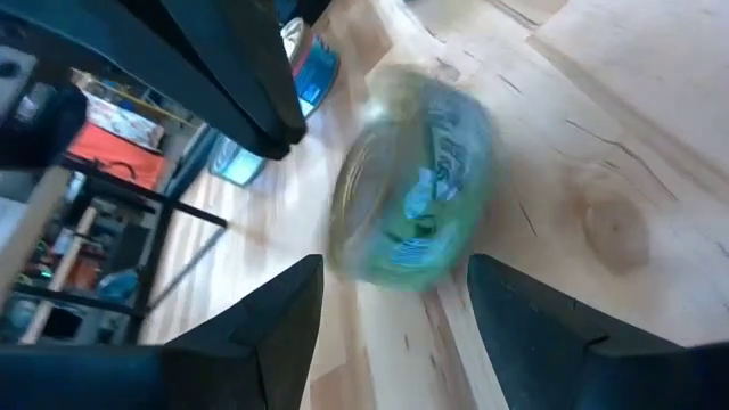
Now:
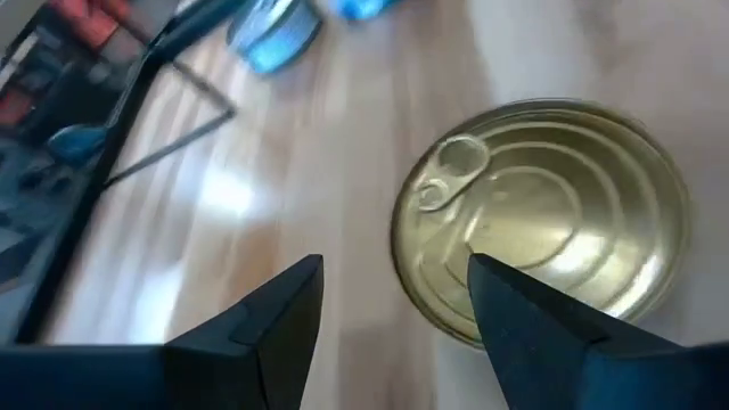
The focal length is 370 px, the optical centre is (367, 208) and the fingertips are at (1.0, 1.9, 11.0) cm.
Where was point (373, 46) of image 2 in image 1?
[311, 141]
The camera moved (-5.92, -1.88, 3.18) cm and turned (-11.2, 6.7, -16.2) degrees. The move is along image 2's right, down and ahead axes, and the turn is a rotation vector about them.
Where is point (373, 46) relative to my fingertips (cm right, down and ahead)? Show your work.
Match in image 1: (311, 141)
Lens distortion: small
Corrected for the turn = (311, 141) rotated by (11.2, -6.7, 16.2) degrees = (295, 40)
Shift in x = 295 - 373 = -78 px
Pixels from centre = 295 - 367 = -72 px
Depth = (focal length * move right - pixels from centre * move ahead) / shift = (370 * (-5.92) - (-72) * 3.18) / (-78) = (-2190.4 - (-228.96)) / (-78) = -1961.44 / (-78) = 25.1 cm
Right of the camera = (x - centre x) * depth / focal length = (373 - 367) * 25.1 / 370 = 0.4 cm
Down from the camera = (y - centre y) * depth / focal length = (46 - 208) * 25.1 / 370 = -11.0 cm
From the fingertips = (right, down, depth) - fingertips = (0.4, -11.0, 25.1) - (1.0, 1.9, 11.0) = (-0.6, -12.9, 14.1) cm
Between the fingers? no
